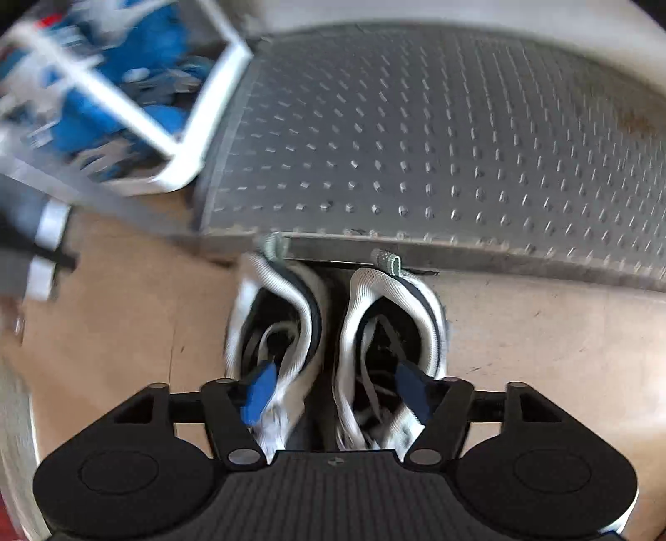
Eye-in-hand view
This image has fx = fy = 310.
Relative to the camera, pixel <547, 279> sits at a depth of 23.7 cm.
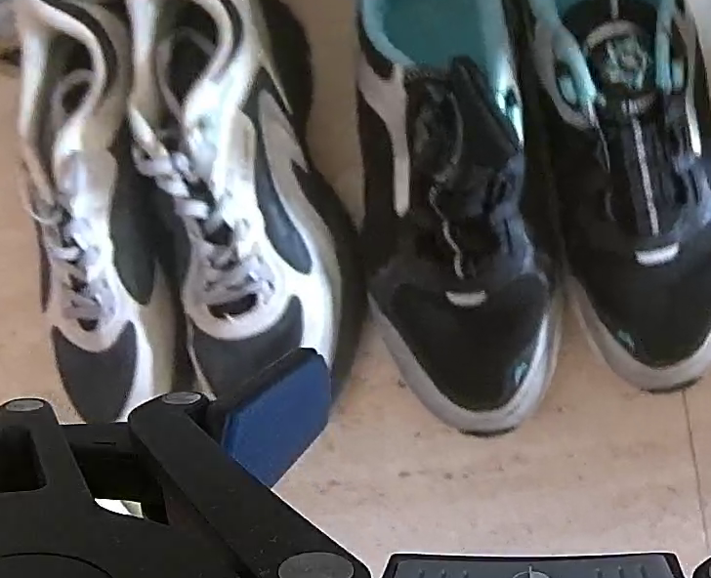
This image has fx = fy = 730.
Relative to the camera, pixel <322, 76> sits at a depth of 41.9 cm.
